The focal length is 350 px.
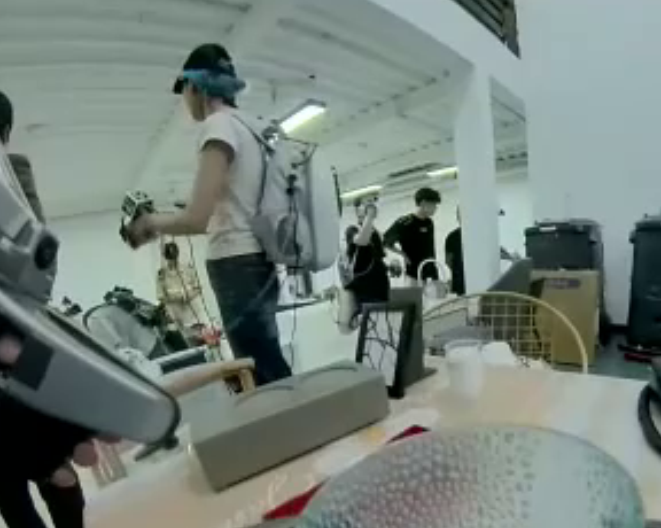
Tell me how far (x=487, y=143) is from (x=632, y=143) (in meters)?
1.187

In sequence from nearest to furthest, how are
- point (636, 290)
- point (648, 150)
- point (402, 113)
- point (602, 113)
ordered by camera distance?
1. point (636, 290)
2. point (648, 150)
3. point (602, 113)
4. point (402, 113)

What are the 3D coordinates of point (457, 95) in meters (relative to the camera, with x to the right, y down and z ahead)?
(0.879, -1.350, 2.544)

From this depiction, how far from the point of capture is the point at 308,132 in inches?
160.77

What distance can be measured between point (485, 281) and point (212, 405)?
92.95 inches

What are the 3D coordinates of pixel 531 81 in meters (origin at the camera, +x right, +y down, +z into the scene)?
(1.636, -1.769, 2.723)

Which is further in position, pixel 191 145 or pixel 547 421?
pixel 191 145

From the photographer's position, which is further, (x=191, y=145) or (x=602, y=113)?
(x=191, y=145)

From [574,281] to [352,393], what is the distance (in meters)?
2.071

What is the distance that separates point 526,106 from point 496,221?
1.262 meters

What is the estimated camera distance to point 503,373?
0.495 meters

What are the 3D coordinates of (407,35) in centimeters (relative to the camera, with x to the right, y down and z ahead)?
(37.8, -149.3, 213.7)

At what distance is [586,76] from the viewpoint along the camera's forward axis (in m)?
2.314

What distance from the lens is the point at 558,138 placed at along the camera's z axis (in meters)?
2.523

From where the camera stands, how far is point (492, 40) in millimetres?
2590

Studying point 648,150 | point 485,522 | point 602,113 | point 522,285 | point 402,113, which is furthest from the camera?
point 402,113

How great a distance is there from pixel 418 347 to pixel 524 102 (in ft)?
10.438

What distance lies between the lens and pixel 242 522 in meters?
0.288

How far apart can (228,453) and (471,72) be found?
2.903 m

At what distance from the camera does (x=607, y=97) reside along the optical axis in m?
2.182

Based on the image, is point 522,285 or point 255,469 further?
point 522,285

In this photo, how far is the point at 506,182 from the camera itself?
13.053ft

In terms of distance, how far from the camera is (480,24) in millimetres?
2490
